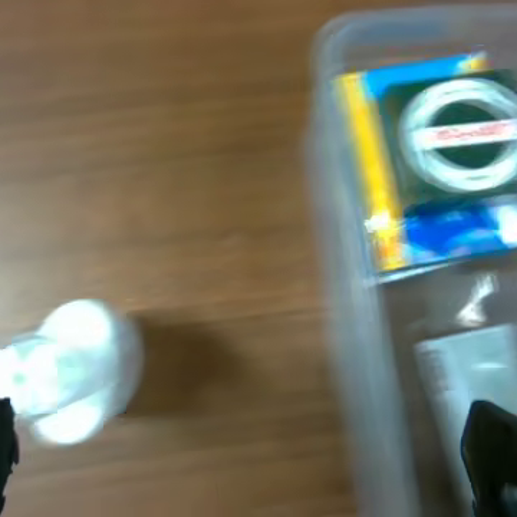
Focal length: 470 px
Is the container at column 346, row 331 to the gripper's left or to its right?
Right
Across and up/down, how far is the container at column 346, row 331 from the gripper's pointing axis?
Right 68 mm, down 102 mm
